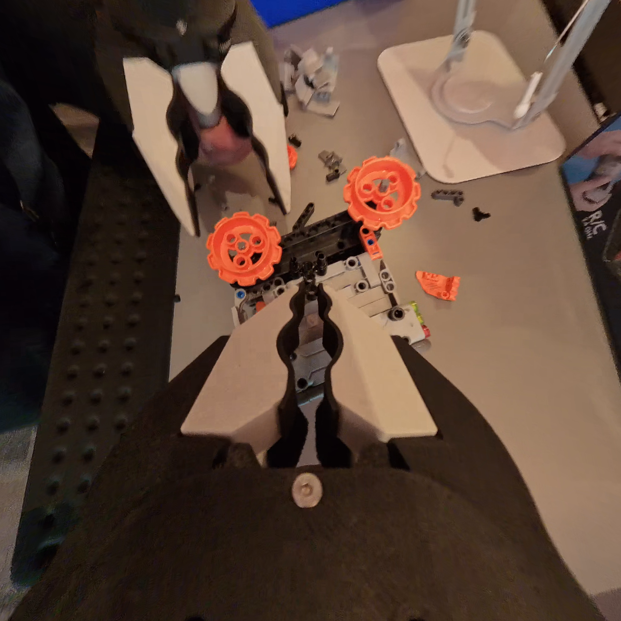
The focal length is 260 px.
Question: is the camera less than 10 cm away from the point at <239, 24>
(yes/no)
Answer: No.

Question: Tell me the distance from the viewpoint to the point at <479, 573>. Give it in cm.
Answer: 4.0 cm or so.

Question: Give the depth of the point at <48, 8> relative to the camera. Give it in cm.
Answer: About 21.5 cm.

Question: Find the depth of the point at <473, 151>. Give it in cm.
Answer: I'd estimate 30.3 cm.

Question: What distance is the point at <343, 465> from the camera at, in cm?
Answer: Depth: 22.0 cm.

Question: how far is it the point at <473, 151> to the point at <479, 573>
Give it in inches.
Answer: About 15.1 in.

